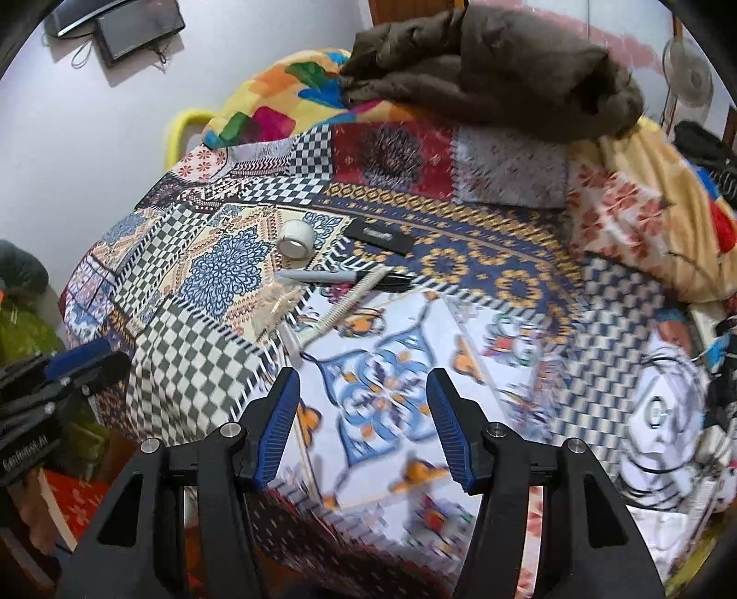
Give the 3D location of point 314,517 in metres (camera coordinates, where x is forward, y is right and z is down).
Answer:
(0.159, -0.032, 0.152)

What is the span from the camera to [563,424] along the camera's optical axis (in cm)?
20.5

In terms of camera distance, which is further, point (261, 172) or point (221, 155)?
point (221, 155)

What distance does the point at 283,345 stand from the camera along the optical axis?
0.239m

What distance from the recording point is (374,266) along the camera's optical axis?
0.265m

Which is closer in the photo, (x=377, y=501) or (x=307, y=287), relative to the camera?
(x=377, y=501)

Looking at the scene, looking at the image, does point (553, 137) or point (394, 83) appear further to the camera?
point (394, 83)

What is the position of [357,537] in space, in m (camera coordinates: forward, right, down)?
(0.146, -0.002, 0.159)

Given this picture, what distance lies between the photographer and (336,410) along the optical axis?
0.200 metres

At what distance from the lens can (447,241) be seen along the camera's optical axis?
266 millimetres

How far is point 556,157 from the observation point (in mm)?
264

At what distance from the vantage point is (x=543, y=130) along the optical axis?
25.0 cm

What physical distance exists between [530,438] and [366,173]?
1.380ft

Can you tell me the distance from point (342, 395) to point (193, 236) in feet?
1.112

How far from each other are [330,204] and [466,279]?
0.187 meters

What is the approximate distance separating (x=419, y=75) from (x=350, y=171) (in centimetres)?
19.6

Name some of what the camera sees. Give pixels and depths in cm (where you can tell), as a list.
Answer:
- white tape roll [297, 240]: 26.2 cm
- grey-and-black marker [341, 276]: 25.4 cm
- crumpled clear wrapper [276, 302]
- small white tube [292, 341]: 23.9 cm
- white comb-like strip [352, 297]: 23.5 cm

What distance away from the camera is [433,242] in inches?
10.56
